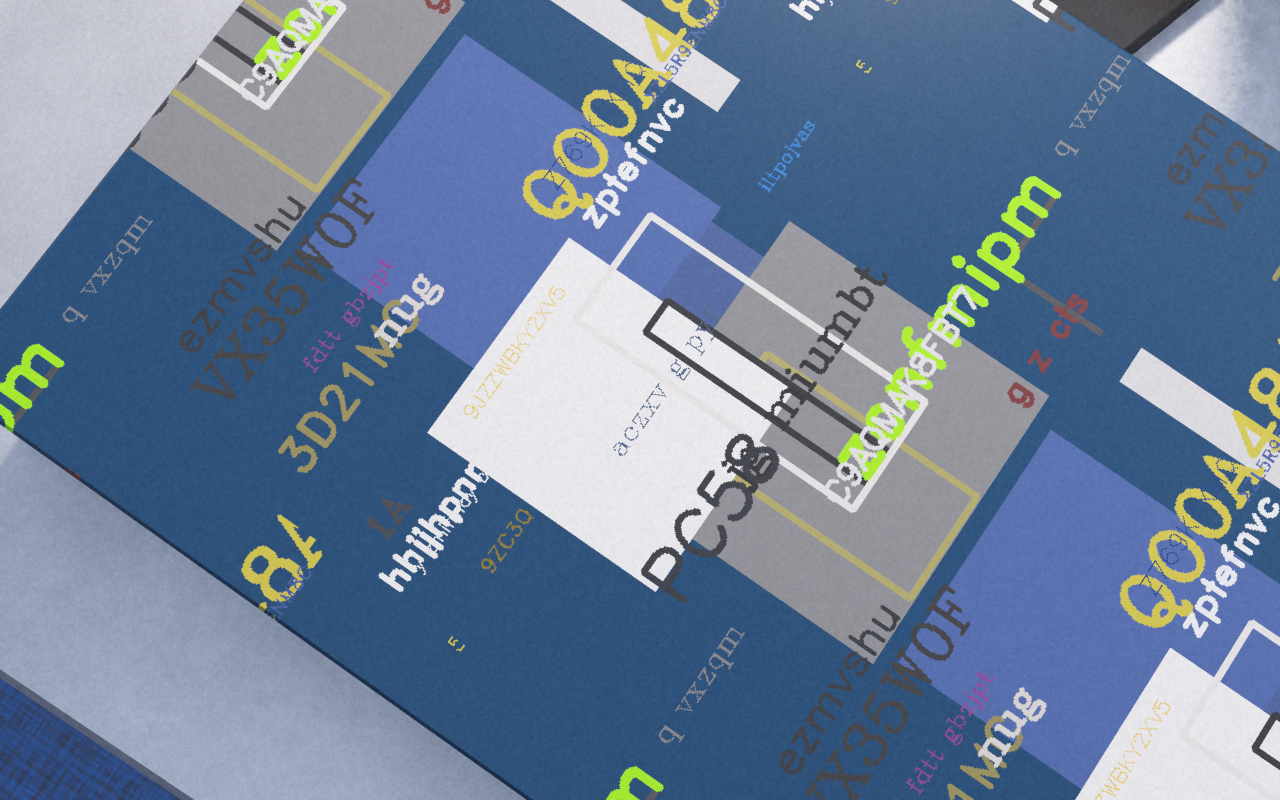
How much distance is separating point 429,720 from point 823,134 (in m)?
0.148

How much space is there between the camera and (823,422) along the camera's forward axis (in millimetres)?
341

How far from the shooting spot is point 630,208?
13.69 inches

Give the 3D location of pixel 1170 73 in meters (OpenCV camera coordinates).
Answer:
(0.134, -0.082, 0.414)

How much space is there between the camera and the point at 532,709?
1.081ft

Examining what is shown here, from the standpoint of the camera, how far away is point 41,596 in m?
0.383

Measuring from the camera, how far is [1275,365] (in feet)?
1.136

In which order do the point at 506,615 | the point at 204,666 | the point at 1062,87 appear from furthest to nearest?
1. the point at 204,666
2. the point at 1062,87
3. the point at 506,615

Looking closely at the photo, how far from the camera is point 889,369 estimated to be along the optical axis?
1.127ft

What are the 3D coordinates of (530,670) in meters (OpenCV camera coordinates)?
(-0.022, 0.054, 0.331)

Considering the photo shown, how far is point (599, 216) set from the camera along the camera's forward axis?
34.7cm

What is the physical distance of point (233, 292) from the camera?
34.2 cm

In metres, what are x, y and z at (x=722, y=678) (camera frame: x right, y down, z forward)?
(0.017, 0.056, 0.332)

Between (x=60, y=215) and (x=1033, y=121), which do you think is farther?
(x=60, y=215)

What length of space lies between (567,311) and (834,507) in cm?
6.9

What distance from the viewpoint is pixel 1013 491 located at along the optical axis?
34.0cm

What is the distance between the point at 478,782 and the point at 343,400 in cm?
10.0

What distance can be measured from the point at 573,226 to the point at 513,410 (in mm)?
41

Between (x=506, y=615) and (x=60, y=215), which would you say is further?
(x=60, y=215)

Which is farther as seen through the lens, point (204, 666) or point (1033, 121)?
point (204, 666)

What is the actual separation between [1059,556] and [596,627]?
96 mm

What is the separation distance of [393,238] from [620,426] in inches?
2.45

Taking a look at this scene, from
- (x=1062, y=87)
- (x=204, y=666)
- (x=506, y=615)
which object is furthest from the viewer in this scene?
(x=204, y=666)
